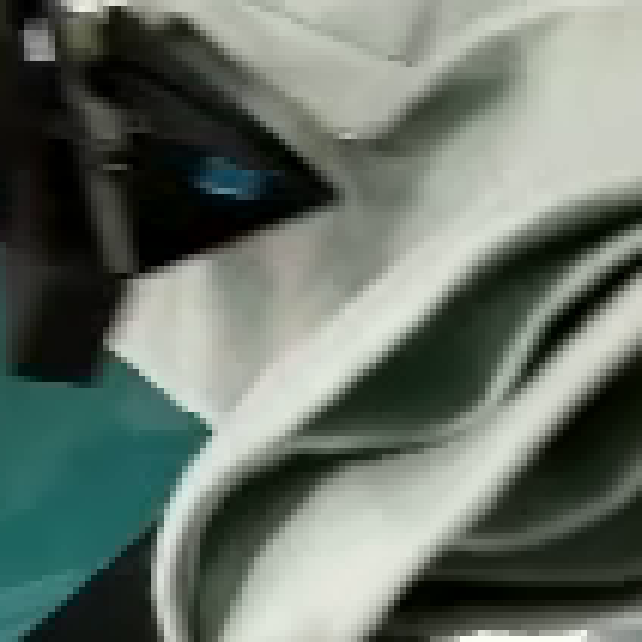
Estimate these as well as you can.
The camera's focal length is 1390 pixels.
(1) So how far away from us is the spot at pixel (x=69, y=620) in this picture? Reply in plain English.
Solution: Depth: 128 millimeters.
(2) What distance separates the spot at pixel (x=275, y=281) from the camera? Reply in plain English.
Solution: Close to 414 millimeters.
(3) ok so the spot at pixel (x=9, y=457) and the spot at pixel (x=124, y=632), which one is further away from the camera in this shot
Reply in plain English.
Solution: The spot at pixel (x=9, y=457) is farther.
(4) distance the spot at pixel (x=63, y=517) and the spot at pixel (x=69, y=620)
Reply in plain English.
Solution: The distance is about 367 millimeters.
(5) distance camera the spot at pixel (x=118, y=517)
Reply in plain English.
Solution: The camera is 472 millimeters from the spot at pixel (x=118, y=517).
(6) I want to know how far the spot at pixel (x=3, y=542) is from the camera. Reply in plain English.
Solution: It's about 502 millimeters away.
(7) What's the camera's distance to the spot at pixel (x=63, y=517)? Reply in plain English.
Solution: I'd estimate 486 millimeters.
